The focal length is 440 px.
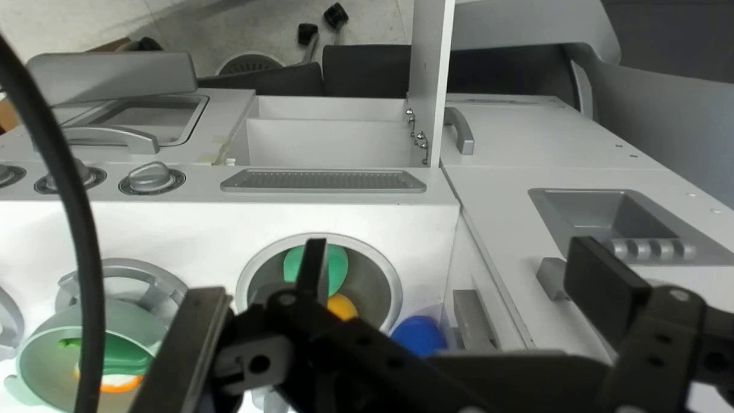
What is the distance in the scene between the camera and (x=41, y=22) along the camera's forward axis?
1.14 meters

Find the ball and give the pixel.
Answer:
(342, 307)

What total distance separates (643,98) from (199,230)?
59.3 cm

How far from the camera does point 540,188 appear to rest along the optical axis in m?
0.45

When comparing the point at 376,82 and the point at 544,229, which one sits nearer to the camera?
the point at 544,229

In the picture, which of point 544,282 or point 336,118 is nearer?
point 544,282

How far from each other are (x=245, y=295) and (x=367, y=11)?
94.3cm

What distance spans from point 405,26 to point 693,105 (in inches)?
31.40

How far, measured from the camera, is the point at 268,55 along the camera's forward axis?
1191 millimetres

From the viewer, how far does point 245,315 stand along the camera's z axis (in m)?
0.12

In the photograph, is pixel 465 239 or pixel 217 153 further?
pixel 217 153

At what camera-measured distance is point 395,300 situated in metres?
0.44

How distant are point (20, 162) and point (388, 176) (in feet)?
1.16

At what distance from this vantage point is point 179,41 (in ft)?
3.84

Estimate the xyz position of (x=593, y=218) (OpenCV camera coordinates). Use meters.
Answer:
(0.233, 0.012, 0.454)

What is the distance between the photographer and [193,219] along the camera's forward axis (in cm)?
38.5

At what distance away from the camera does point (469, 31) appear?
1.769 feet

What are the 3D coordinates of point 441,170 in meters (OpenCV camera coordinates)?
(0.079, -0.038, 0.473)
